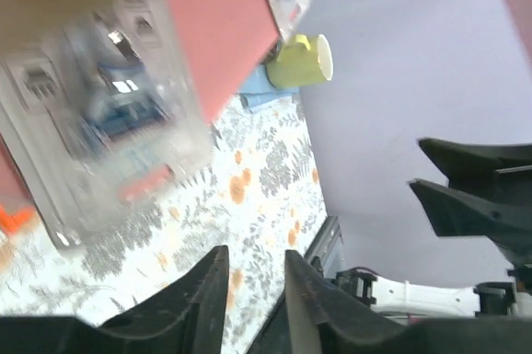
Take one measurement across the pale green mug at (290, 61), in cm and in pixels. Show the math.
Real span ≈ 12.3 cm
Edges: (266, 66), (331, 54)
Apparent span = √((331 − 266)² + (66 − 54)²) = 66 px
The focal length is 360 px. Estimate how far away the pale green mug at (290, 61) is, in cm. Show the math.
Distance from the camera = focal length × real span / apparent span = 360 × 12.3 / 66 = 67.1 cm
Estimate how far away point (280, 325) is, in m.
0.69
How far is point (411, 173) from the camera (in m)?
0.87
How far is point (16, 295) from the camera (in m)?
0.29
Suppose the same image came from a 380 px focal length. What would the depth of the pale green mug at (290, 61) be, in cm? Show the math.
Distance from the camera = focal length × real span / apparent span = 380 × 12.3 / 66 = 70.8 cm
